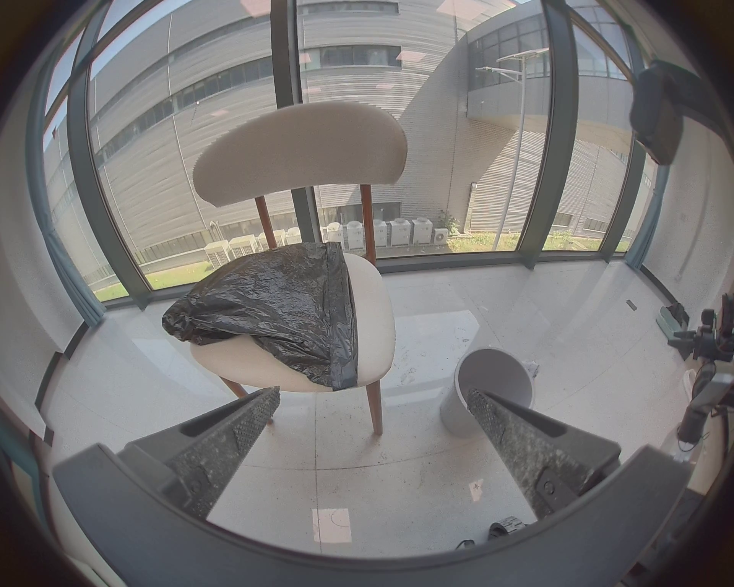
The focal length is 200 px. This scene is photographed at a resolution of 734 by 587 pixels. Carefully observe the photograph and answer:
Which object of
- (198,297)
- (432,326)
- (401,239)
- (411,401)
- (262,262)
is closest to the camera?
(198,297)

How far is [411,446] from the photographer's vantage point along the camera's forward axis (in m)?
0.52

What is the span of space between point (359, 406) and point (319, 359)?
47.4cm

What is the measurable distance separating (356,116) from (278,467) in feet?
2.93

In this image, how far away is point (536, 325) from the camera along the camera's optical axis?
858 millimetres

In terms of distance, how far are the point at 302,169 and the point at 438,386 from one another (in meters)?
0.78

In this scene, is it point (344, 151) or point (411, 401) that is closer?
point (344, 151)

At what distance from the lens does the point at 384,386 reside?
26.82 inches

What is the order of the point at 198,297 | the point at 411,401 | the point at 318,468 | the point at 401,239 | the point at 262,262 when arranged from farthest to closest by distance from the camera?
the point at 401,239 > the point at 411,401 > the point at 318,468 > the point at 262,262 > the point at 198,297

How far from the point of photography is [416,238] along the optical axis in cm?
115.1

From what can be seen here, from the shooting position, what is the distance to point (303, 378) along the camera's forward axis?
26.1cm

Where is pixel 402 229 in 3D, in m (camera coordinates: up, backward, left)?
(0.368, -1.105, -0.208)

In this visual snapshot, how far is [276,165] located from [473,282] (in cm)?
118.5

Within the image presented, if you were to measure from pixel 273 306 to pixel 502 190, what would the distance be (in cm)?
136.2

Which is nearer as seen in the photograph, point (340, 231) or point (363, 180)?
point (363, 180)

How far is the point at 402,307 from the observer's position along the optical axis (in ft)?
3.27

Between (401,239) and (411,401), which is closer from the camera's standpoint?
(411,401)

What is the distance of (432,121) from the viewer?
74.1cm

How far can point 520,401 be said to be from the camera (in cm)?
40.5

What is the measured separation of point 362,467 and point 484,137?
5.004ft

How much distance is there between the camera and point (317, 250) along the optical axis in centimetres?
44.9

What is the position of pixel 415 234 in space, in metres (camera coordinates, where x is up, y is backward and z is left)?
(0.350, -1.133, -0.291)

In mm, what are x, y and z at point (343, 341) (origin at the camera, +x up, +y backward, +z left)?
(-69, -282, 34)
